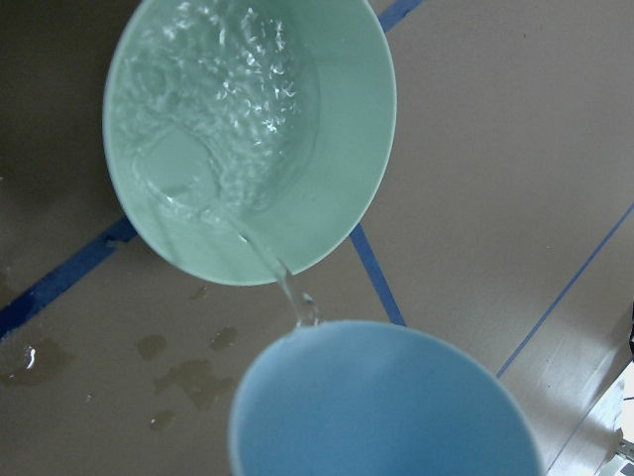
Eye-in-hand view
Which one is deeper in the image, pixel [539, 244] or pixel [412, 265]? pixel [539, 244]
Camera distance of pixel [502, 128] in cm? 32.9
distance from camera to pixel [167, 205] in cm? 18.5
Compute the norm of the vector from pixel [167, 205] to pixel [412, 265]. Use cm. 18.6
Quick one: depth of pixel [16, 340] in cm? 17.3
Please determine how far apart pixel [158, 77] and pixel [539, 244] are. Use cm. 38.1
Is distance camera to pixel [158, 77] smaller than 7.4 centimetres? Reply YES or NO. NO
